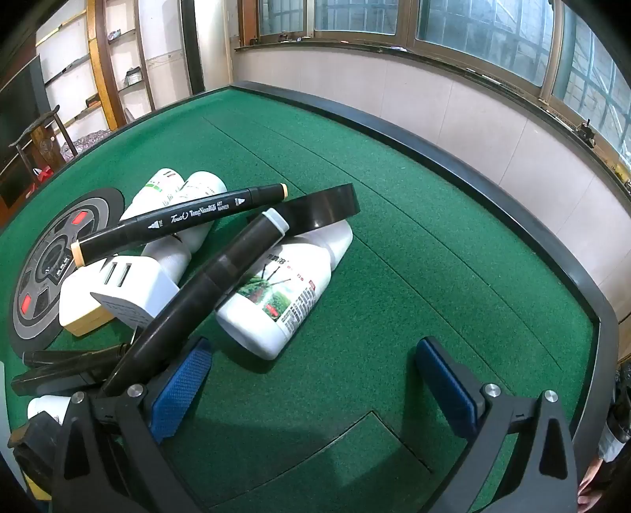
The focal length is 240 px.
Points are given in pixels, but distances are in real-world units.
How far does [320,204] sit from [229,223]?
0.287 ft

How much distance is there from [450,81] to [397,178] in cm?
81.3

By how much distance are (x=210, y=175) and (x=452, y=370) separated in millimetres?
176

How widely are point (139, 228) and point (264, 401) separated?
0.097 meters

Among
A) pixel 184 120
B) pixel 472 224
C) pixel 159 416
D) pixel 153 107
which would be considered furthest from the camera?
pixel 153 107

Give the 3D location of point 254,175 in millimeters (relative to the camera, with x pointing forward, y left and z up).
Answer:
(202, 53, 81)

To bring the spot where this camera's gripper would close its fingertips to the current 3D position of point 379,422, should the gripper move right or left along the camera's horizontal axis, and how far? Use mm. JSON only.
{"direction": "right", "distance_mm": 28}

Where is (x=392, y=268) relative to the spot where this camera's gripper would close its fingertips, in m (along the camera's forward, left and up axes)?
(0.013, -0.046, 0.035)

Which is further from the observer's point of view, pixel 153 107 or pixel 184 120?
pixel 153 107

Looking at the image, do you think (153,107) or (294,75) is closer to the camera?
(294,75)

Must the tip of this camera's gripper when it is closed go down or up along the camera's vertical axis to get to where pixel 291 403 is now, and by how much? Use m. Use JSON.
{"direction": "down", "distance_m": 0.025}

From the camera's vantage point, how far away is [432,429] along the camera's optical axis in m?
0.085

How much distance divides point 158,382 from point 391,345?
105 millimetres

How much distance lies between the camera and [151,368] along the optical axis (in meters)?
0.069

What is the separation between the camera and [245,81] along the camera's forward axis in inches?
18.88

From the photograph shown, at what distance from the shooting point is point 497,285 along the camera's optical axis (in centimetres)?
13.4

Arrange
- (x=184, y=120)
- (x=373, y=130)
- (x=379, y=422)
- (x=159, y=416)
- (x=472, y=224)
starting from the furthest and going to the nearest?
(x=184, y=120) → (x=373, y=130) → (x=472, y=224) → (x=379, y=422) → (x=159, y=416)

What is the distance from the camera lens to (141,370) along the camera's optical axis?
0.066 m

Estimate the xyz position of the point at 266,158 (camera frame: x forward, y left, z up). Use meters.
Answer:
(0.220, 0.047, 0.107)

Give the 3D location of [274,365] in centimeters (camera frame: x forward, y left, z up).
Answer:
(10.7, 1.9, -4.7)

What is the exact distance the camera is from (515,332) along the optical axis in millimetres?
112

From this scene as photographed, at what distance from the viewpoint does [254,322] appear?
0.280ft

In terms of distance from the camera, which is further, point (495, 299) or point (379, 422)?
point (495, 299)

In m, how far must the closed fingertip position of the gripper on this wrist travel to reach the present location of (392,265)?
0.061

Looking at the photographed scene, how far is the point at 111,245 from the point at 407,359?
0.148 meters

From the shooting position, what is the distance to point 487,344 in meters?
0.110

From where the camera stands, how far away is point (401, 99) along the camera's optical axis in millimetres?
779
